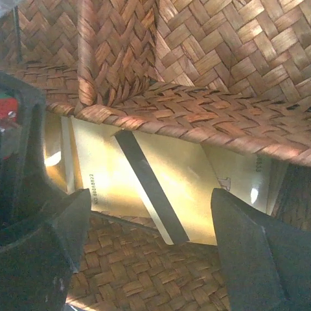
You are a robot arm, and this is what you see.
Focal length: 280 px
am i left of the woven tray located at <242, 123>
yep
